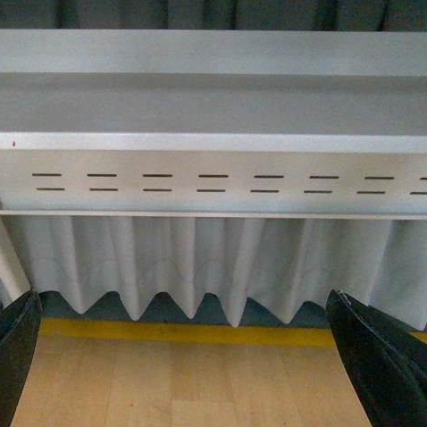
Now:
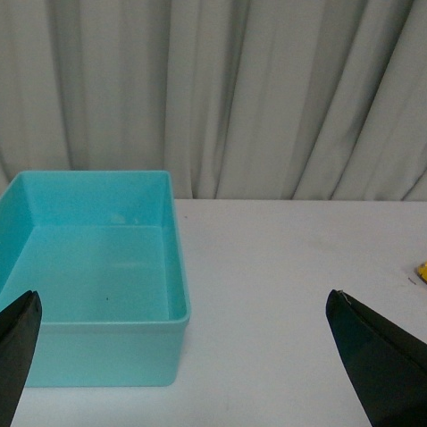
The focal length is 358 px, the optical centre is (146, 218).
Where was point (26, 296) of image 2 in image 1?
on the gripper
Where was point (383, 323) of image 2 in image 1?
on the gripper
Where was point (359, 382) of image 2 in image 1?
on the gripper
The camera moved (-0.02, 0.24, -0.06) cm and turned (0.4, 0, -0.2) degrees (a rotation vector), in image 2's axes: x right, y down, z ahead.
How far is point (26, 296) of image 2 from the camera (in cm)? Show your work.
In image 1: it moves with the camera, so can't triangulate
Estimated depth ≈ 9.4 cm
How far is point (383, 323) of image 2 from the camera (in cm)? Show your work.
In image 1: it moves with the camera, so can't triangulate
Estimated depth ≈ 8.3 cm
